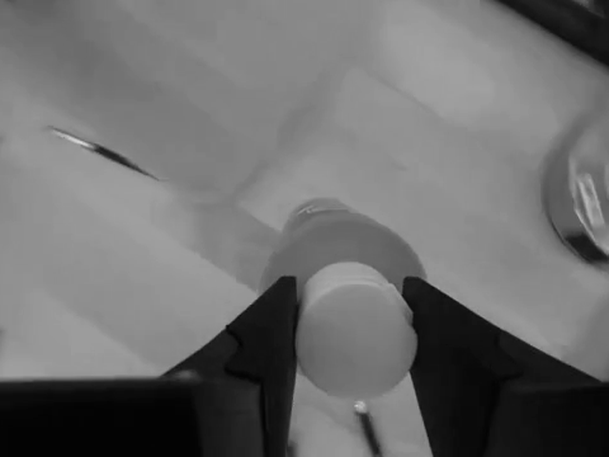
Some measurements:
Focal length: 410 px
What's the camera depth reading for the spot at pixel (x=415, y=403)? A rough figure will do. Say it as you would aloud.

Three hundred ten millimetres.

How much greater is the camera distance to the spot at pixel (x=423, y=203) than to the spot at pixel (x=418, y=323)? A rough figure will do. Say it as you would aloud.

Two hundred twenty-five millimetres.

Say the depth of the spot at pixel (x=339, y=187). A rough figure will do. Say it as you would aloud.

Three hundred eighteen millimetres.

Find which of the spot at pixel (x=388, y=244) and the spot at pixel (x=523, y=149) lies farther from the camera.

The spot at pixel (x=523, y=149).

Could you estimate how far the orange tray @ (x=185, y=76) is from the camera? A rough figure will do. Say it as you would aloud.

Three hundred twenty-seven millimetres.

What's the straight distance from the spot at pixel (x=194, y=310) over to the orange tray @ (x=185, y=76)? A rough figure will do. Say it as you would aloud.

One hundred eighty-four millimetres.

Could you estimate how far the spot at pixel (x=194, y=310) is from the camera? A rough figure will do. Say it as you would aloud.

Three hundred twenty-three millimetres.

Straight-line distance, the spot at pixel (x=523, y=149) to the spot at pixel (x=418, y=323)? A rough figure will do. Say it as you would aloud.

Two hundred seventy-five millimetres.

